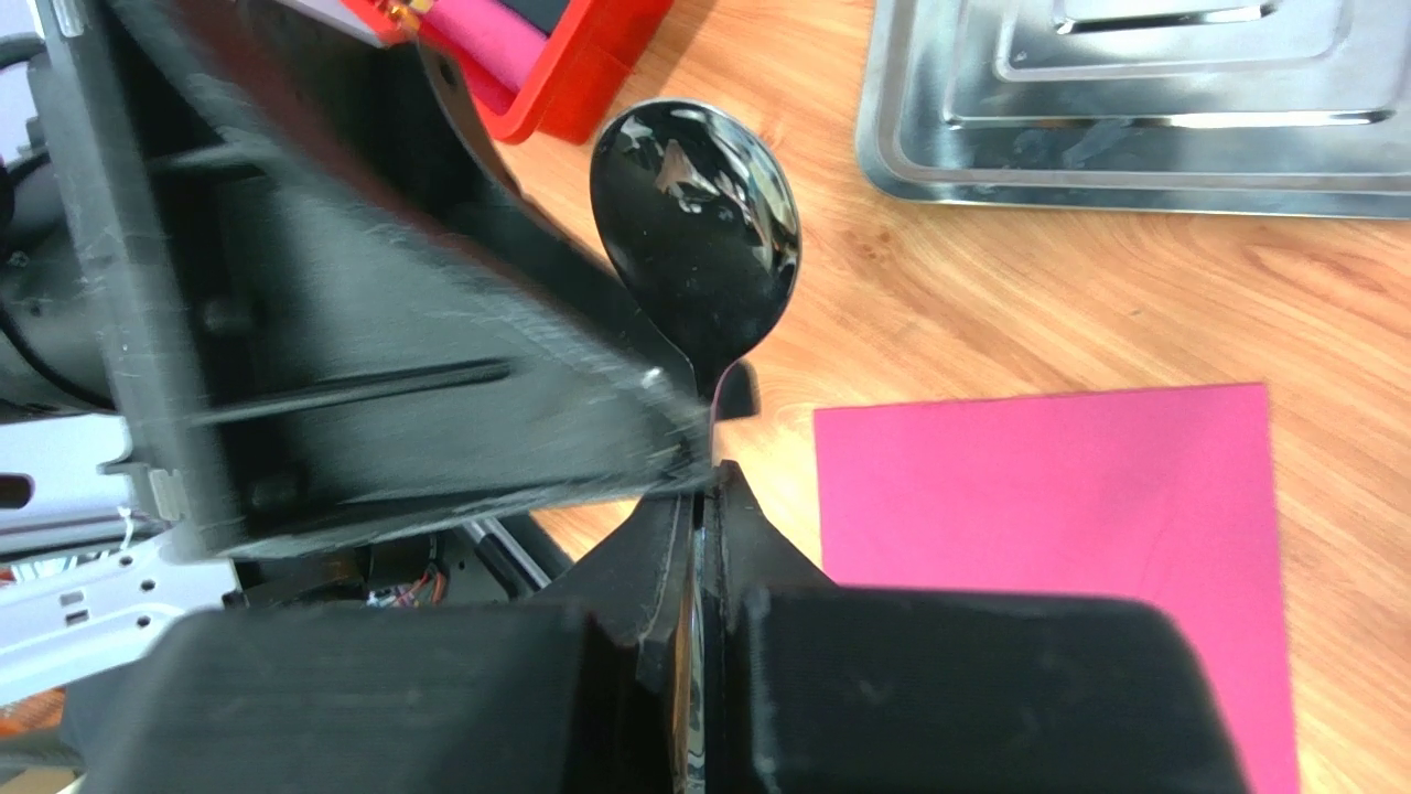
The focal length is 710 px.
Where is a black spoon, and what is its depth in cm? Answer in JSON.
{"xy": [700, 223], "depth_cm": 10.9}
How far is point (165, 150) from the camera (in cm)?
11.0
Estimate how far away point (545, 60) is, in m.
0.39
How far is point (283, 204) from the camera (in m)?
0.12
